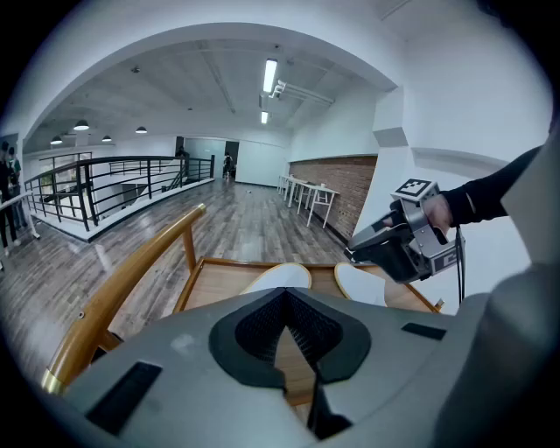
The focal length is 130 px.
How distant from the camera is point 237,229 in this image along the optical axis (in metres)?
1.903

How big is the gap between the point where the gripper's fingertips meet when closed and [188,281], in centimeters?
24.9

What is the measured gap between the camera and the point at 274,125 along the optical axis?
4.741 metres

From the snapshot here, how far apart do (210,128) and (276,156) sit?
3045 mm

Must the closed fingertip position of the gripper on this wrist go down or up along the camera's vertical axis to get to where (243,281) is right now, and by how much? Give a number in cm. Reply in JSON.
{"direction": "down", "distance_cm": 8.0}

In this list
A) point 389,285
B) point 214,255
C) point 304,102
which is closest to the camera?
point 389,285

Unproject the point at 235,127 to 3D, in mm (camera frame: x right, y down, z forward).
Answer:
(-1937, -3944, 4521)

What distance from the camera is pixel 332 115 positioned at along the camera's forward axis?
7.859 ft

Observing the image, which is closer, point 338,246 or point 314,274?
point 314,274

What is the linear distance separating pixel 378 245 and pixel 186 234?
0.368 metres

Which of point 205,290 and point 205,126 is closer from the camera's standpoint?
point 205,290

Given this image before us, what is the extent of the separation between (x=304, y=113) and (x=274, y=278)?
16.710ft

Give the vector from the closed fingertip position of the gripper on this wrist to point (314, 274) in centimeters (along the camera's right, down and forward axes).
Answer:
(7.9, 8.8, 24.4)

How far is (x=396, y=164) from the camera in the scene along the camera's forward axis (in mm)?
1060

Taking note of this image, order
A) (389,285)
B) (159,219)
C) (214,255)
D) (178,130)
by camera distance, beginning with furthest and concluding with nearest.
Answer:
1. (178,130)
2. (159,219)
3. (214,255)
4. (389,285)

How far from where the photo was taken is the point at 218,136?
4.514 m

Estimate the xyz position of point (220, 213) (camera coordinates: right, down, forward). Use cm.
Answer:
(-117.9, -20.9, 236.0)

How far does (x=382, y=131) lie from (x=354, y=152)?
2.501ft

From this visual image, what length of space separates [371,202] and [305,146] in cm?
324.5

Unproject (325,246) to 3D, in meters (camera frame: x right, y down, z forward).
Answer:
(0.636, 0.334, 1.925)

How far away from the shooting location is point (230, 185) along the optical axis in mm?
5196

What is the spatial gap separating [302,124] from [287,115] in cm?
66.1

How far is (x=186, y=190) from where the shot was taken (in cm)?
349.8

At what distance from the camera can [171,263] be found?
101.7 cm

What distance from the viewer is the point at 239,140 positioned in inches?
187.95

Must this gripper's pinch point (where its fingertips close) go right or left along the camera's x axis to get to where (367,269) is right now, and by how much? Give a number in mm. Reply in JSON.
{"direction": "right", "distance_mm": 292}

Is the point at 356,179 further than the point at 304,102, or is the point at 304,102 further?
the point at 304,102
